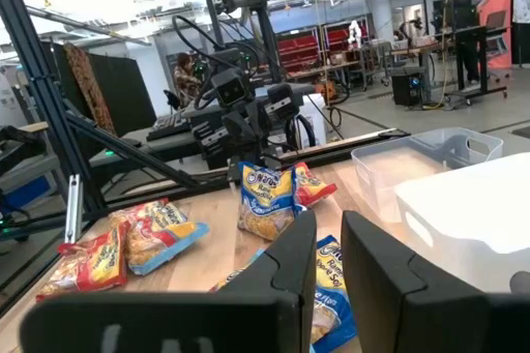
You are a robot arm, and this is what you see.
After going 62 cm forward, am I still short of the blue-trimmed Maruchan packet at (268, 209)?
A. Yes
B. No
B
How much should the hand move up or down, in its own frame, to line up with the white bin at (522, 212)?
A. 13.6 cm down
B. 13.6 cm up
A
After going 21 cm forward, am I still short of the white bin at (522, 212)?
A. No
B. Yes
B
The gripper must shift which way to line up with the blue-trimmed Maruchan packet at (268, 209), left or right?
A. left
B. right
A
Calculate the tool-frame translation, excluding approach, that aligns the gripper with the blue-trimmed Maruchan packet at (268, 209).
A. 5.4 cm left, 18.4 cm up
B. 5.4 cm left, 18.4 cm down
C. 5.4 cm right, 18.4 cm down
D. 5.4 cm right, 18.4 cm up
B
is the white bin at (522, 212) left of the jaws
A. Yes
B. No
B
